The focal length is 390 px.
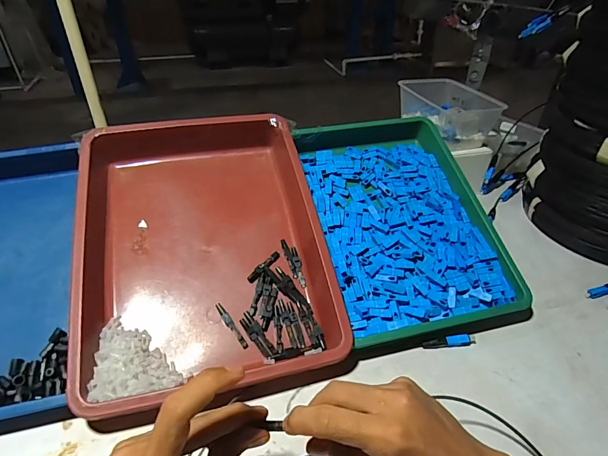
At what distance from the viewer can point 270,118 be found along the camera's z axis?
54.1 cm

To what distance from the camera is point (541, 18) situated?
67.4 centimetres

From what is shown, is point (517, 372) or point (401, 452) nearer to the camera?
point (401, 452)

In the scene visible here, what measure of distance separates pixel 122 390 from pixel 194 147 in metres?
0.331

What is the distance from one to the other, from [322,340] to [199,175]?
0.929 ft

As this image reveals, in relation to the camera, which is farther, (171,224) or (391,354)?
(171,224)

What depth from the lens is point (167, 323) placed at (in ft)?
1.406

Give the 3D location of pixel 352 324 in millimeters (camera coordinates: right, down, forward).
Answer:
(53, 105, 421)

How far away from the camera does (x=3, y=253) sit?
446mm

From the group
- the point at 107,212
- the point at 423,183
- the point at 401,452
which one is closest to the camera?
the point at 401,452

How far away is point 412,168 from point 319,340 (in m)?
0.290

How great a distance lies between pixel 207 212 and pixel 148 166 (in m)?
0.109

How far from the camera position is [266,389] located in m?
0.378

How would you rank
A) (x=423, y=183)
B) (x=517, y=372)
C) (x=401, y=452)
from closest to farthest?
(x=401, y=452)
(x=517, y=372)
(x=423, y=183)

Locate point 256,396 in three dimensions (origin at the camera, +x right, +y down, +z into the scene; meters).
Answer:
(-0.046, 0.163, 0.374)

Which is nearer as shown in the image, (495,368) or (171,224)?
(495,368)

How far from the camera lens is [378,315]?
1.421 feet

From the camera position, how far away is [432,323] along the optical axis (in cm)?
43.3

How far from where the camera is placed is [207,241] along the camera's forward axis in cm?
48.8

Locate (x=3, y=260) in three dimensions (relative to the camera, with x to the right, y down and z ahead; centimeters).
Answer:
(-34.5, 3.8, 44.2)

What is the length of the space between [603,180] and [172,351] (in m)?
0.576

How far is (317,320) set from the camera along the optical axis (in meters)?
0.443

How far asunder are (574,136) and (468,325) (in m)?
0.313
